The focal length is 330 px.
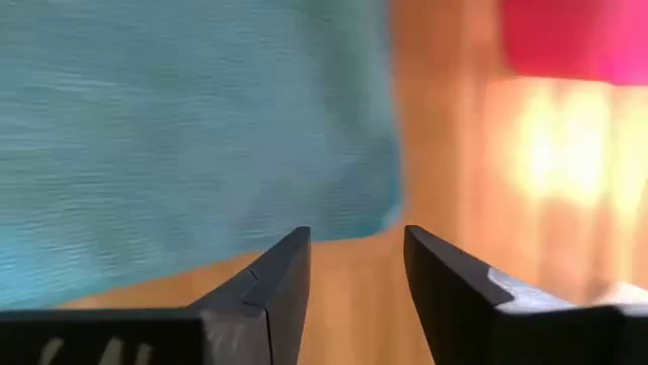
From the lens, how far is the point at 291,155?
0.137 meters

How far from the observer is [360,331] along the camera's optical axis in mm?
169

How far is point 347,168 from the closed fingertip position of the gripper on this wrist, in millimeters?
45

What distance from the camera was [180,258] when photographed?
0.433 feet

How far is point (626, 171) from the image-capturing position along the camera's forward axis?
0.680ft

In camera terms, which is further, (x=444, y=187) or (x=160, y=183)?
(x=444, y=187)

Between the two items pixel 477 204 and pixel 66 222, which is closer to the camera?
pixel 66 222

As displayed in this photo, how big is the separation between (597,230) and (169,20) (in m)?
0.265

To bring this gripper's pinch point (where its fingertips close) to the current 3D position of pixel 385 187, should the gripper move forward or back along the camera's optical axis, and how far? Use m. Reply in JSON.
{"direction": "forward", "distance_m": 0.045}

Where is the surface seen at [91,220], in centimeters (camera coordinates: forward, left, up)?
(11.9, 8.6, -1.3)

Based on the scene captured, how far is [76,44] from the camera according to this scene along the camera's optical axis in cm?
10.6

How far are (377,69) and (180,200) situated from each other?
97mm

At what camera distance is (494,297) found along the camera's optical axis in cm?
6.2

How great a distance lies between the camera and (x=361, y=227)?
15.5cm

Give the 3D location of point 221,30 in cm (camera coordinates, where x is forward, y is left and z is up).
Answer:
(11.9, 3.9, 5.6)

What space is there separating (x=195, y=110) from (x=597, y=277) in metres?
0.270

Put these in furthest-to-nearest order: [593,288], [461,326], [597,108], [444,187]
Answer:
1. [593,288]
2. [597,108]
3. [444,187]
4. [461,326]

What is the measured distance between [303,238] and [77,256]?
9.0 centimetres

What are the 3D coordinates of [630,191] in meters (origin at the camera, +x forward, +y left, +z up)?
(0.213, -0.198, -0.005)

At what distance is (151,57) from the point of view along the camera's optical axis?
0.374 ft

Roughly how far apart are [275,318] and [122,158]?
0.092 meters

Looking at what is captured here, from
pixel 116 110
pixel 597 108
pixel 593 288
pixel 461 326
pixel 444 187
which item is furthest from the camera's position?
pixel 593 288

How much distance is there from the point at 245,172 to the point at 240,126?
1.9cm

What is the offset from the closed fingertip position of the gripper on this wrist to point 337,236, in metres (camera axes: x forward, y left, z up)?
(0.043, 0.006, -0.006)

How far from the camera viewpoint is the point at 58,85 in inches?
4.22

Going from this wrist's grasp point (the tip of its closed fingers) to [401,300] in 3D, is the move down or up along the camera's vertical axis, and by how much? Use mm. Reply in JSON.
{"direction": "down", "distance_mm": 43}
